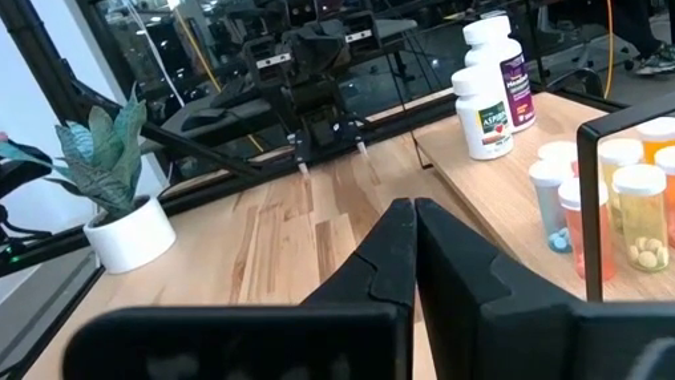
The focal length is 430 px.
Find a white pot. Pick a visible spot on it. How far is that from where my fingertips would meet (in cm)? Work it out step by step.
Where the fingertips would meet: at (419, 215), depth ≈ 10.9 cm
White pot: at (132, 241), depth ≈ 57.2 cm
Ahead = object depth − fingertip depth = 57.2 − 10.9 = 46.3 cm
Right of the fingertips ≈ -34.0 cm
Down from the fingertips ≈ 11.4 cm
Total distance = √(ahead² + right² + down²) = √(46.3² + (-34.0)² + 11.4²) = 58.6 cm
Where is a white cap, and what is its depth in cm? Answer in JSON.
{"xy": [639, 180], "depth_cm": 24.4}
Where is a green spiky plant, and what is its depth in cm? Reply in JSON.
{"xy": [101, 169], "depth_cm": 55.4}
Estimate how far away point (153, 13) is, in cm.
331.0
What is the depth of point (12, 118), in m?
2.537
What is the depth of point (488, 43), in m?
0.474
